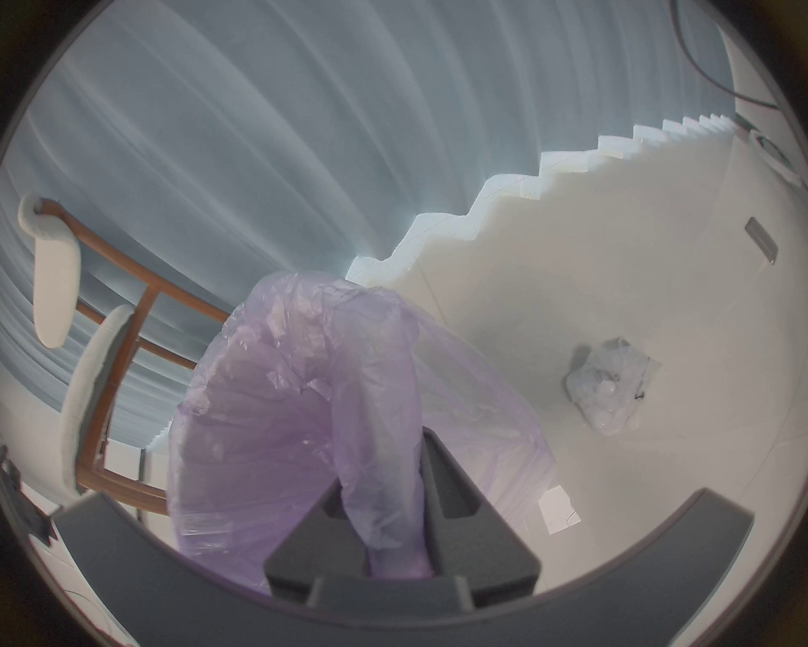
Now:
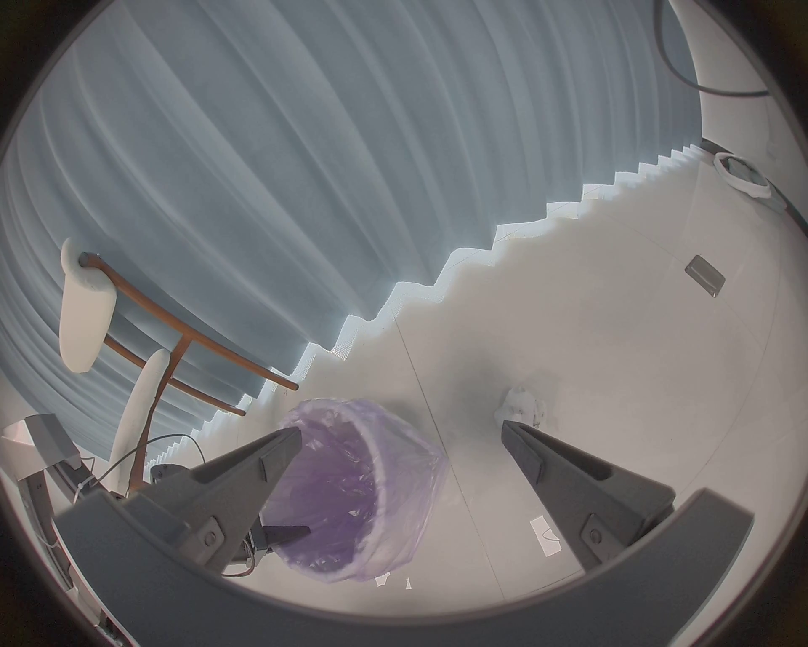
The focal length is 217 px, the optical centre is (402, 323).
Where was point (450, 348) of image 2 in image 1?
[496, 292]
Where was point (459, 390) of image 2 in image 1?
[512, 348]
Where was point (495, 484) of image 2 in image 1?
[568, 480]
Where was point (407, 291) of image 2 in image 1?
[430, 226]
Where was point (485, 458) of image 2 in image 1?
[554, 444]
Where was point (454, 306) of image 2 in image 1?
[496, 241]
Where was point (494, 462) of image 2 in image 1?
[566, 450]
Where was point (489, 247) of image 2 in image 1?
[535, 173]
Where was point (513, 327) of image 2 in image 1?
[578, 266]
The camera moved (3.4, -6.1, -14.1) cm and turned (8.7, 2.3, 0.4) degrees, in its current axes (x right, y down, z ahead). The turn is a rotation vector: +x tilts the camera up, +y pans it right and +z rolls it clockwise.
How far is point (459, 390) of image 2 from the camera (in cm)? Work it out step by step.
Match in image 1: (512, 348)
Lens distortion: too large to triangulate
Depth ~ 44.8 cm
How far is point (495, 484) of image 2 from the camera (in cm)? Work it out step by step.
Match in image 1: (568, 480)
Lens distortion: too large to triangulate
Depth ~ 30.5 cm
